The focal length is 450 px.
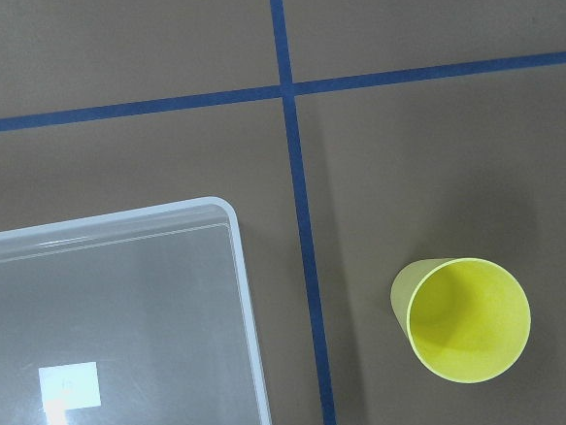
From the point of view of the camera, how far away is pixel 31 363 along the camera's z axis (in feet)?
1.195

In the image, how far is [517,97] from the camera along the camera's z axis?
36.7cm

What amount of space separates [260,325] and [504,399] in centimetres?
20.5

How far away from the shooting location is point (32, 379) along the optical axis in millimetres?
364

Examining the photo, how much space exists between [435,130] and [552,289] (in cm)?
16.0

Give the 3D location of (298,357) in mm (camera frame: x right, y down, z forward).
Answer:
(12, 117, 363)

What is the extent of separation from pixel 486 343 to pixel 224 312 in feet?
0.637

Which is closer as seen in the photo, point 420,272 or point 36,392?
point 420,272

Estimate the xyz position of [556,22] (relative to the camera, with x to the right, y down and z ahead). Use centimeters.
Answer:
(22.6, -15.7, 36.8)

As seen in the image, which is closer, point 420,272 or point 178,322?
point 420,272

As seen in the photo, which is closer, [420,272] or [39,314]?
[420,272]

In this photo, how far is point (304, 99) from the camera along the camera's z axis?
36.7cm

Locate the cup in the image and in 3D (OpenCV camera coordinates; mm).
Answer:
[465,319], at (134, 79, 332)

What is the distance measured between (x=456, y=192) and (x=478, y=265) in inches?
2.99

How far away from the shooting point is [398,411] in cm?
36.2

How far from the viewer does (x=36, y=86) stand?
1.211 feet

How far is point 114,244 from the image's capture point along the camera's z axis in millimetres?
365

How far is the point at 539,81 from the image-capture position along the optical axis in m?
0.367
